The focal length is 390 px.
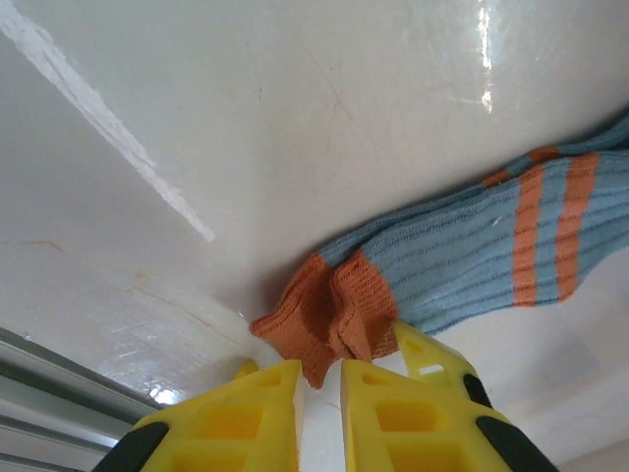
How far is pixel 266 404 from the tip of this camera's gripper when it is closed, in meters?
0.026

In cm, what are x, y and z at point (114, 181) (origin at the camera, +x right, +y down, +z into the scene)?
(-5.6, -1.5, 10.7)

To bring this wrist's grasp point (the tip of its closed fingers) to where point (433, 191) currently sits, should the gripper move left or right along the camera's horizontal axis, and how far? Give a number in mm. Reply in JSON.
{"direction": "right", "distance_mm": 41}

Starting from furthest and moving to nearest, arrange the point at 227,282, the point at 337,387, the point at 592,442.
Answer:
1. the point at 592,442
2. the point at 337,387
3. the point at 227,282

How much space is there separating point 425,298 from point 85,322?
13.9cm

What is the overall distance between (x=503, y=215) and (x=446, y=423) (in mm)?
112

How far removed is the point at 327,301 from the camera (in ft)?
0.514

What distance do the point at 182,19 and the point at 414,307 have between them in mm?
143

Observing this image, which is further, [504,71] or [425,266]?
[425,266]

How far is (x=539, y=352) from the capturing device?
0.895 ft

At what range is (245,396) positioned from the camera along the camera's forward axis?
2.86 inches

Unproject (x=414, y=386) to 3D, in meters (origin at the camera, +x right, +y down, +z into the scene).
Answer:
(0.019, 0.030, 0.075)

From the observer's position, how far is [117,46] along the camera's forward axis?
8.5 cm

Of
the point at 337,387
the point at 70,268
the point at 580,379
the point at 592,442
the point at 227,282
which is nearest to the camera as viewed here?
the point at 70,268

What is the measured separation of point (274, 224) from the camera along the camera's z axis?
132 mm

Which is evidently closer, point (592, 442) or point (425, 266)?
point (425, 266)

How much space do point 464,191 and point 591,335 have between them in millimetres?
219

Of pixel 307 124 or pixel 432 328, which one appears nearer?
pixel 307 124

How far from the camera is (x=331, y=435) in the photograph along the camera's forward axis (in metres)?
0.282

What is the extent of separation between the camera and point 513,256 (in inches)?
6.80

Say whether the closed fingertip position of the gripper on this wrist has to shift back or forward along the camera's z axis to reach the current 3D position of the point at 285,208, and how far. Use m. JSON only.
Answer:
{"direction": "forward", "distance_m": 0.035}

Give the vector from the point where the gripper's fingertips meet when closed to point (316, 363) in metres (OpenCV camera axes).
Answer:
(-0.001, 0.023, 0.080)

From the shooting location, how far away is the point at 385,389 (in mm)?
74

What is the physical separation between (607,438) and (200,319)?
70.9cm

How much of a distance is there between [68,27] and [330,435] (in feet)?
0.931

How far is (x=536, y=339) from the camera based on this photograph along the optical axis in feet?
0.840

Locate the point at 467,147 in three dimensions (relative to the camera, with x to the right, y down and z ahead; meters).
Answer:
(0.051, -0.029, 0.130)
